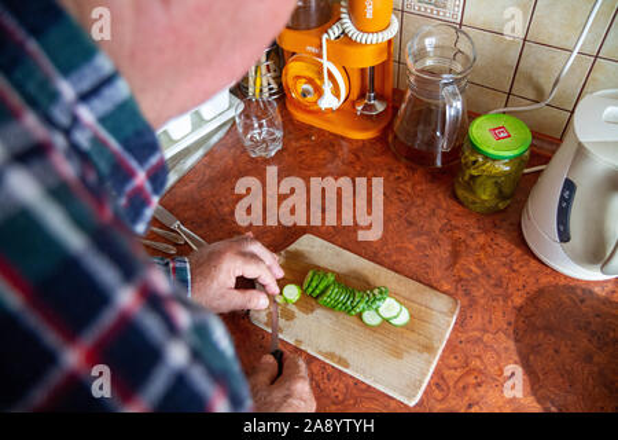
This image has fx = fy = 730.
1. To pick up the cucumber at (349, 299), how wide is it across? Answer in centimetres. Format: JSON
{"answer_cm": 3.3}
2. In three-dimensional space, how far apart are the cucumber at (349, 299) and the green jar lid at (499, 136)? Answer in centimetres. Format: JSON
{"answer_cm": 30.7}
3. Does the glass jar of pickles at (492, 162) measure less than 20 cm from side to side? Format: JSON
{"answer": true}
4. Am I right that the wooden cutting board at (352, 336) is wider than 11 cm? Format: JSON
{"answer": true}
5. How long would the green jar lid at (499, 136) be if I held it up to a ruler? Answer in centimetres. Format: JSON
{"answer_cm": 8.7}
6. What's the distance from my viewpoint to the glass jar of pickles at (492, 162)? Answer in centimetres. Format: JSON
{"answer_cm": 101.0}
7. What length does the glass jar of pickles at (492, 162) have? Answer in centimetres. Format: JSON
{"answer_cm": 14.1}
